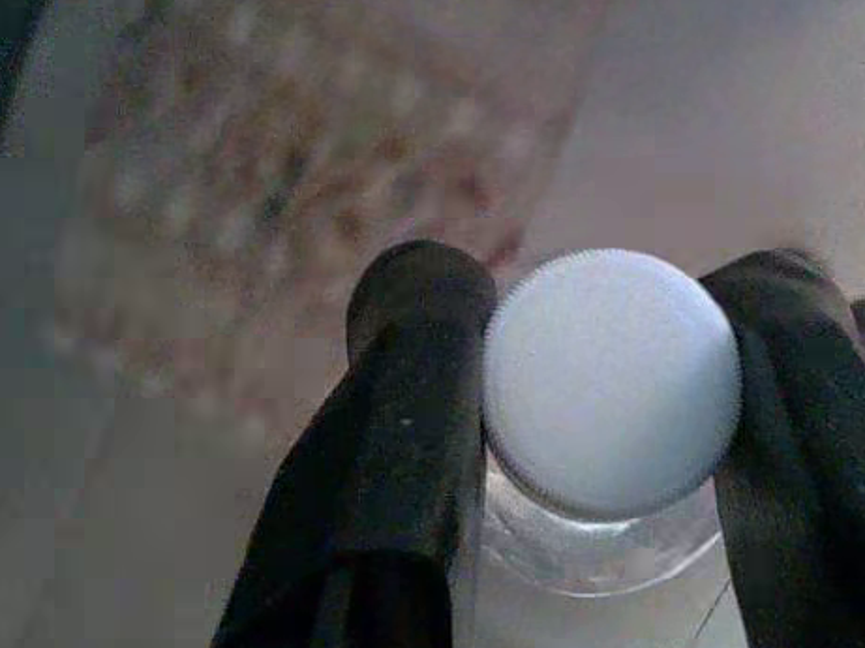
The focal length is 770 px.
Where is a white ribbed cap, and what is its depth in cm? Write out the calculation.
Position in the image: (612, 352)
Opposite edges: (612, 250), (612, 519)
Span in the image = 519 - 250 = 269 px
Physical span: about 2.7 cm
Depth = focal length * physical span / span in the image = 770 * 2.7 / 269 = 7.7 cm
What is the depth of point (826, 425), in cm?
6.5
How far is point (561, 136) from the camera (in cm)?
64.4
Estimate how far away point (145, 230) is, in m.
0.691
